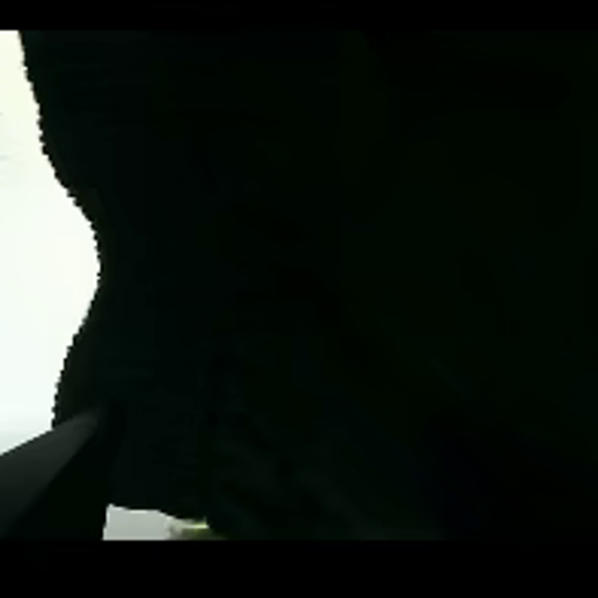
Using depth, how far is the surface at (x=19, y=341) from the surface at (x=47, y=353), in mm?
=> About 10 mm.
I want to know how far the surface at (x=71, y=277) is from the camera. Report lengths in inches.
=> About 9.5 in.
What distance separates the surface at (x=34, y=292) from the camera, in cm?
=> About 24.3 cm.
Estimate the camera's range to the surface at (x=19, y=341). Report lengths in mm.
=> About 248 mm.
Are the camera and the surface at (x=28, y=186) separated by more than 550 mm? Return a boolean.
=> False
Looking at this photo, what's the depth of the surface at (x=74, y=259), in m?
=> About 0.238 m.
